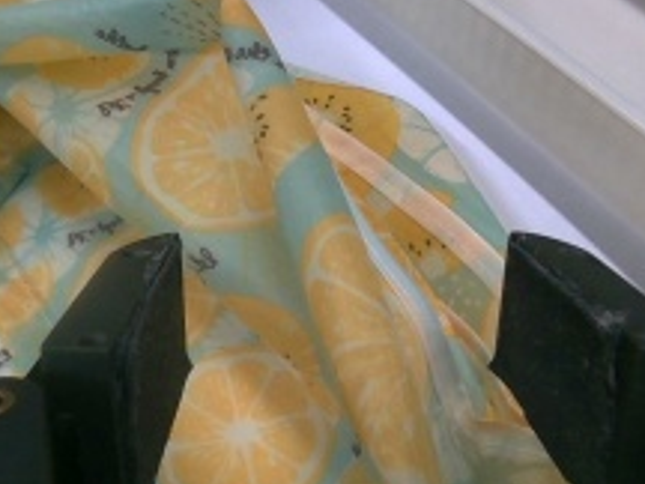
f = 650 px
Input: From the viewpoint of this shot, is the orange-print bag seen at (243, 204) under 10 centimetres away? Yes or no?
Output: No
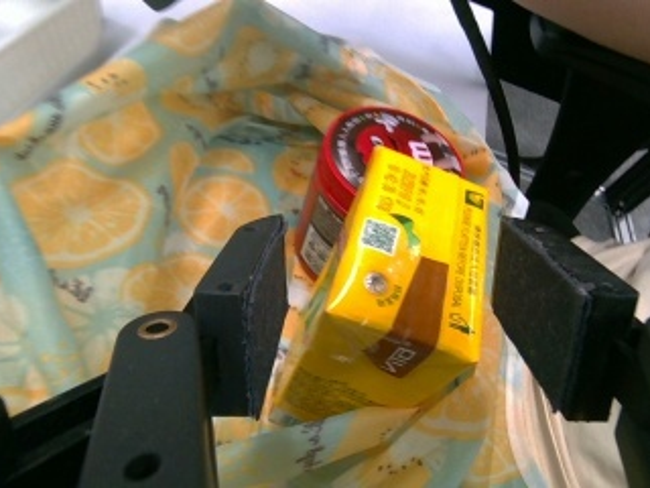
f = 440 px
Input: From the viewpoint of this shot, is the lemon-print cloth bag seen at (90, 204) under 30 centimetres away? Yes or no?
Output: Yes
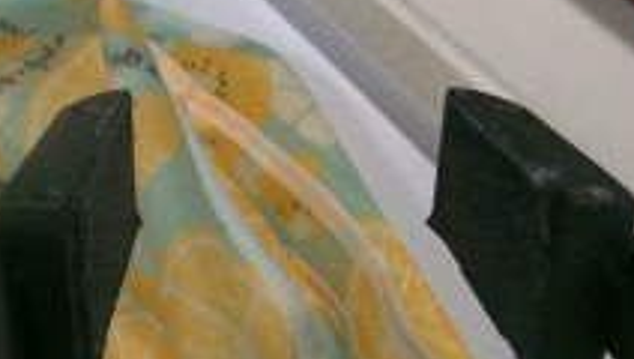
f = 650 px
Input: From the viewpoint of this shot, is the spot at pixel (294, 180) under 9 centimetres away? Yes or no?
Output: No
